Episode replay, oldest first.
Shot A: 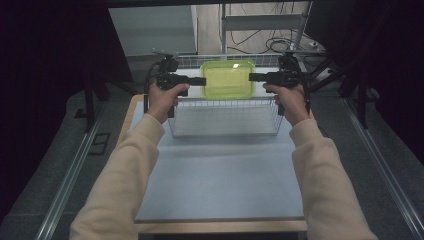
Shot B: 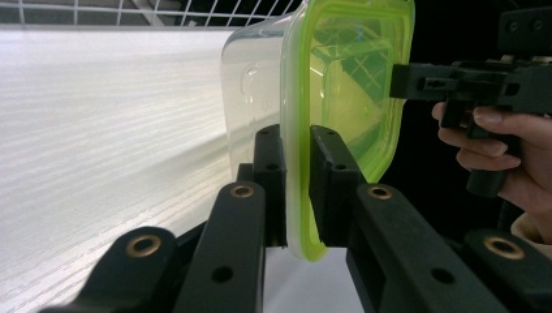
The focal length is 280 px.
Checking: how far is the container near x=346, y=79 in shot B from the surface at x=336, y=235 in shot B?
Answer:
13.5 cm
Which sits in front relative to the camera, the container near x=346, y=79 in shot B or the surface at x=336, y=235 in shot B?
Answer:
the surface at x=336, y=235 in shot B
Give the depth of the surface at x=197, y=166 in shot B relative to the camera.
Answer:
38.4 cm
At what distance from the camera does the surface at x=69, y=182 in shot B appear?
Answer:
29.2 cm
